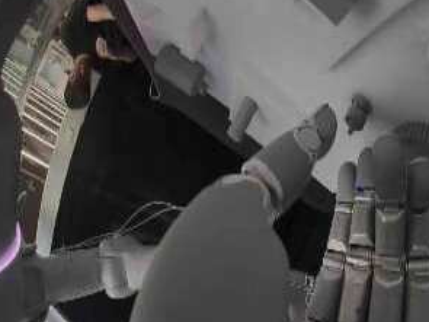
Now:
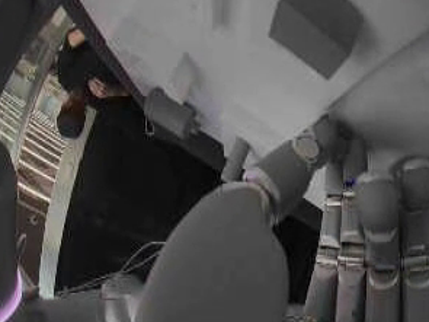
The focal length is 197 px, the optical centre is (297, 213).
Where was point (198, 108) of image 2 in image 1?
[208, 67]
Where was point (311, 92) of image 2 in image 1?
[319, 53]
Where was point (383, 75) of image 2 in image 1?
[384, 36]
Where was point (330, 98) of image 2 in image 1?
[335, 57]
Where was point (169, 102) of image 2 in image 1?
[180, 58]
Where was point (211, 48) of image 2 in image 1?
[230, 4]
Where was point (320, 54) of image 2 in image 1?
[330, 1]
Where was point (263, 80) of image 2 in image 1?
[276, 37]
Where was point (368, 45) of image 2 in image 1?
[372, 5]
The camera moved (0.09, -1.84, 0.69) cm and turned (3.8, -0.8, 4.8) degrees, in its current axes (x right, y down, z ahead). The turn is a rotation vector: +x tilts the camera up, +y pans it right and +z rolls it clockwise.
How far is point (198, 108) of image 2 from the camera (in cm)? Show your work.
In image 1: (208, 67)
Lens distortion: too large to triangulate
Depth ≈ 19.4 cm
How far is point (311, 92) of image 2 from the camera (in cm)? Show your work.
In image 1: (319, 53)
Lens distortion: too large to triangulate
Depth ≈ 9.3 cm
